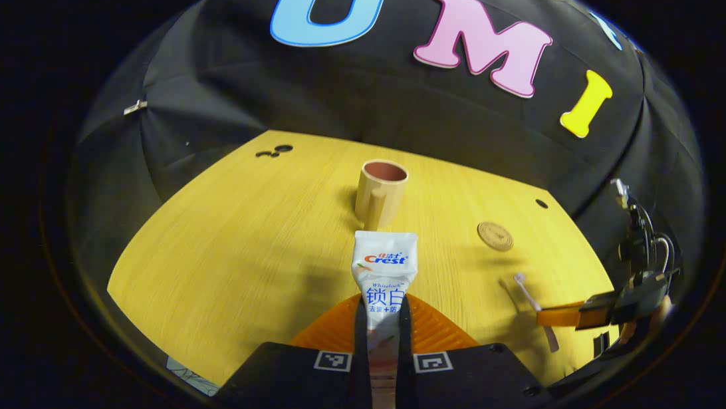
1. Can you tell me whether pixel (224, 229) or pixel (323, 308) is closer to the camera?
pixel (323, 308)
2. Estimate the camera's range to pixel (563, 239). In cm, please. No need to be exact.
about 39 centimetres
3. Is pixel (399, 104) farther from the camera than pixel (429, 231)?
yes
